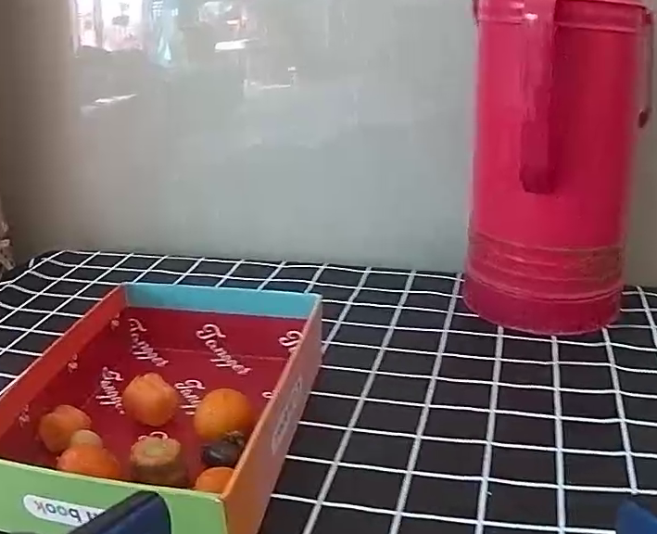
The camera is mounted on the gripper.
sensor-to-spot at pixel (285, 126) distance - 28 inches.
sensor-to-spot at pixel (157, 307) distance - 21 inches.
sensor-to-spot at pixel (186, 437) distance - 17 inches.
sensor-to-spot at pixel (371, 57) distance - 26 inches.
sensor-to-spot at pixel (536, 123) distance - 19 inches.
sensor-to-spot at pixel (351, 14) distance - 26 inches.
lens-to-spot at pixel (371, 332) distance - 23 inches.
